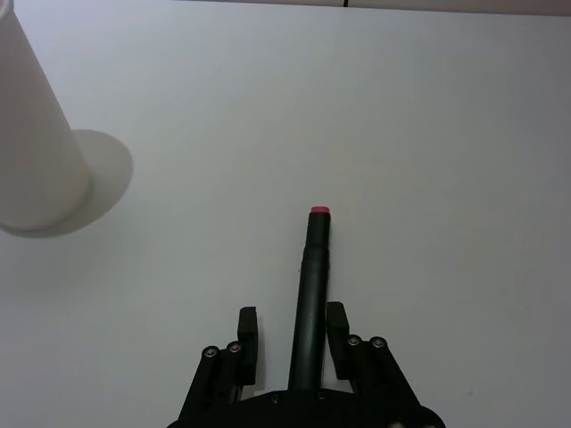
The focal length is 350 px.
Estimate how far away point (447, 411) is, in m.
0.18
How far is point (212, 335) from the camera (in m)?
0.20
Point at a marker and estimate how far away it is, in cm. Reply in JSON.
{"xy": [306, 366], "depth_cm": 17.6}
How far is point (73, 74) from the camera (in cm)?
29.2
